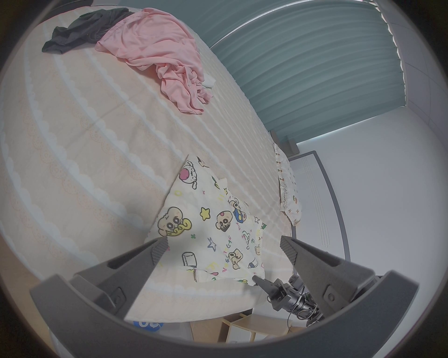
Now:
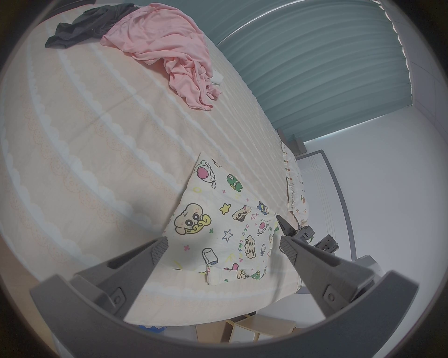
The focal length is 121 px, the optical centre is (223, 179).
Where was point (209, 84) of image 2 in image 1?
[200, 89]
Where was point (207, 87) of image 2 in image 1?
[198, 91]
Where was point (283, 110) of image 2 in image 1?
[276, 112]
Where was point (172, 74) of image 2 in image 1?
[164, 79]
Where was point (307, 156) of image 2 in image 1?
[300, 157]
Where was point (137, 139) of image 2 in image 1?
[129, 144]
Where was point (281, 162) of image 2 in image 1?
[274, 163]
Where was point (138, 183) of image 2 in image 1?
[130, 185]
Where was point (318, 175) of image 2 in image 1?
[311, 176]
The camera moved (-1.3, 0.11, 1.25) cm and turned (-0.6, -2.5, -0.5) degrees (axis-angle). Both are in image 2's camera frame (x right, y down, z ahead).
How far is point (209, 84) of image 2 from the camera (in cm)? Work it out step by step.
In image 1: (200, 89)
Lens distortion: too large to triangulate
Estimated depth: about 32.9 cm
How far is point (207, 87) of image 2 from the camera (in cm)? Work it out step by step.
In image 1: (198, 91)
Lens distortion: too large to triangulate
Estimated depth: about 33.7 cm
